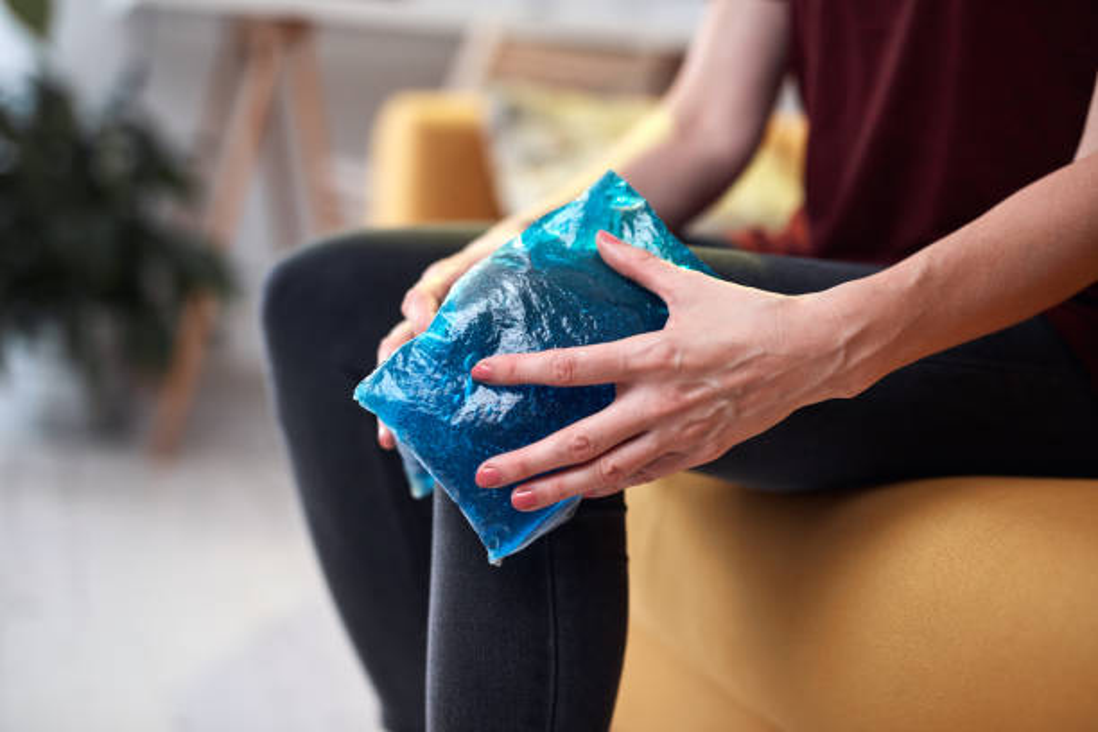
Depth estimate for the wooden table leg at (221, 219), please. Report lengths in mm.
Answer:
~2276 millimeters
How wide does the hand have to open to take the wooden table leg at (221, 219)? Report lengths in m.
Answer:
~0.043 meters
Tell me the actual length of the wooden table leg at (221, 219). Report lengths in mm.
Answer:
~633 millimeters
